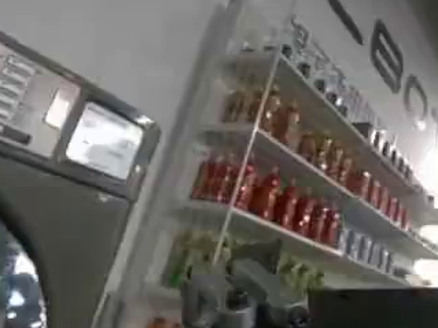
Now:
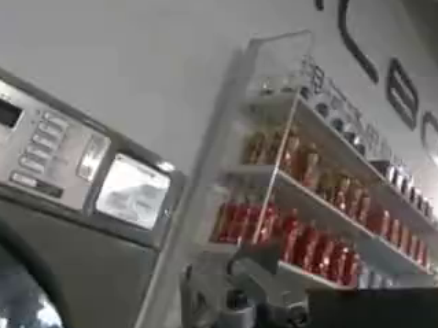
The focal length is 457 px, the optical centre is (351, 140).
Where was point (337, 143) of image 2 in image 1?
[319, 104]
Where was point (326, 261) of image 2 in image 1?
[306, 219]
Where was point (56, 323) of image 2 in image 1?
[30, 271]
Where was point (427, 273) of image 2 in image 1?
[406, 235]
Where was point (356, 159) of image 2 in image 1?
[338, 121]
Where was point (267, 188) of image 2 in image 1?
[246, 146]
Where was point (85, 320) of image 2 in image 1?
[59, 267]
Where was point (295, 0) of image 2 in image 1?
out of view
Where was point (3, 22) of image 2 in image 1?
out of view
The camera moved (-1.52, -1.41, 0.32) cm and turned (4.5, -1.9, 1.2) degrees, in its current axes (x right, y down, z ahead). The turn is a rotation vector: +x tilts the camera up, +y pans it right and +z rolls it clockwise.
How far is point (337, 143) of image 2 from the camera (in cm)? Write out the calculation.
In image 1: (319, 104)
Lens distortion: small
Without the rotation = (319, 104) rotated by (-4.5, 1.9, -1.2) degrees = (334, 141)
Disparity in x = 334 − 337 = -3 px, too small to triangulate
Estimated depth ≈ 214.6 cm
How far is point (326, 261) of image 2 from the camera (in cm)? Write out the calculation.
In image 1: (306, 219)
Lens distortion: small
Without the rotation = (306, 219) rotated by (-4.5, 1.9, -1.2) degrees = (323, 257)
Disparity in y = 257 − 261 = -4 px, too small to triangulate
Estimated depth ≈ 208.1 cm
